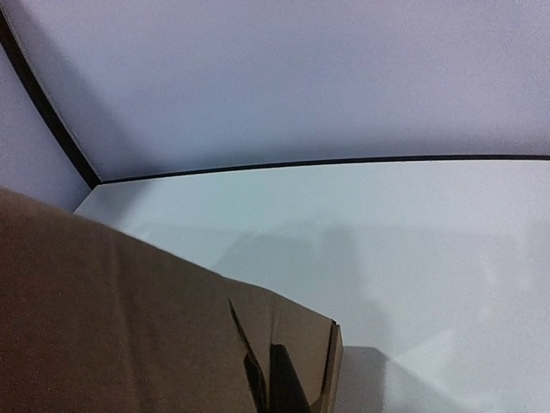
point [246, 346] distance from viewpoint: 84 mm
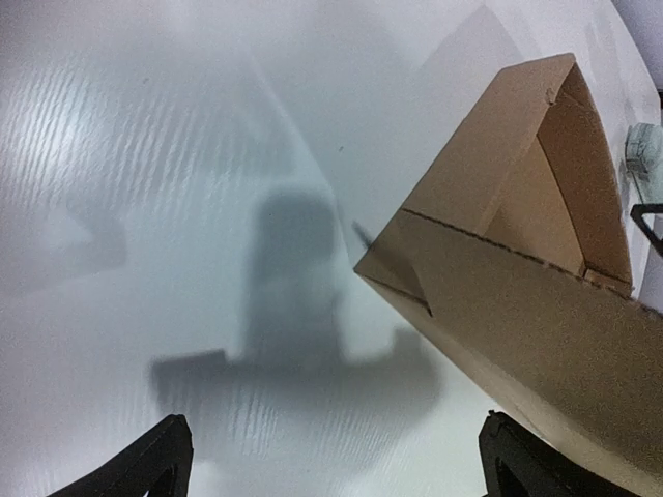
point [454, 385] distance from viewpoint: 257 mm
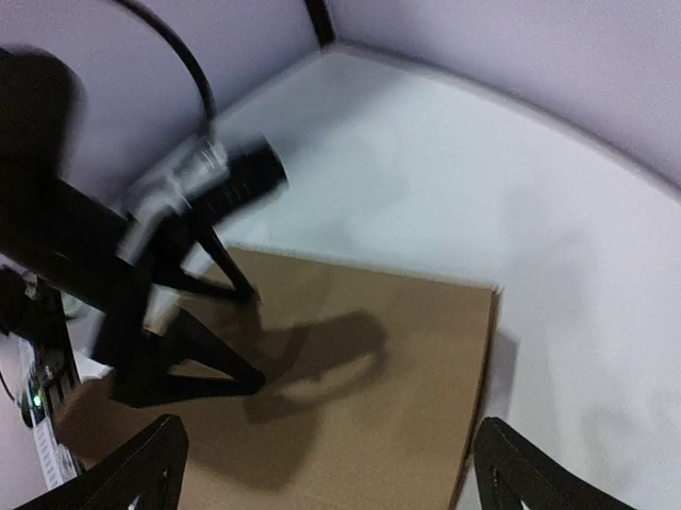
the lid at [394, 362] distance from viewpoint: 218 mm
